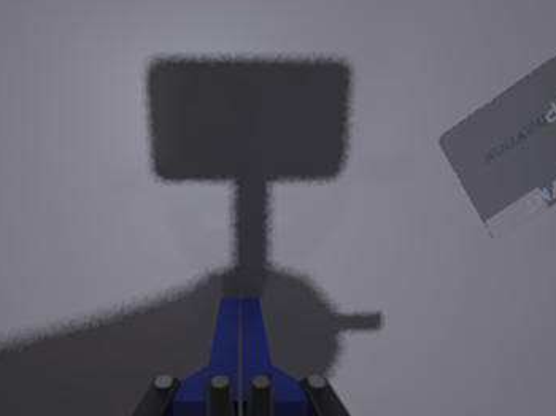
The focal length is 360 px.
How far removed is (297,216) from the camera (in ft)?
0.483

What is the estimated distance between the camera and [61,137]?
0.124 metres

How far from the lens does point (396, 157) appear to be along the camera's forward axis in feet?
0.484

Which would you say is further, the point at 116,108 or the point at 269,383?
the point at 116,108

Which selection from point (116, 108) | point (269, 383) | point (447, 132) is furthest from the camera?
point (447, 132)

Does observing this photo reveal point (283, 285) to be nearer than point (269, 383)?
No

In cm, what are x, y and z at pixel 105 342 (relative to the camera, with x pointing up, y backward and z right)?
(-5.9, -14.8, -7.6)

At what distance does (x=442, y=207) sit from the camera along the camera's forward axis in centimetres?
15.6

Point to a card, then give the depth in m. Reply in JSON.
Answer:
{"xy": [555, 126], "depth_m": 0.154}

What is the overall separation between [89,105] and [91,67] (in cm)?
1.3

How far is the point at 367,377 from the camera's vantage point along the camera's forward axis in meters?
0.173

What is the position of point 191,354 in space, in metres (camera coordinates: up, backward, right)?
(-0.066, -0.156, -0.039)

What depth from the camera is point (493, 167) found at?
15.4 centimetres

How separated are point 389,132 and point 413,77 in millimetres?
21

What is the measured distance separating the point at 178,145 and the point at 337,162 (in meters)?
0.062

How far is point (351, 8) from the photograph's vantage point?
131 millimetres

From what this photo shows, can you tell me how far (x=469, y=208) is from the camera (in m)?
0.159

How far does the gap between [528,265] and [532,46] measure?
9.0 centimetres
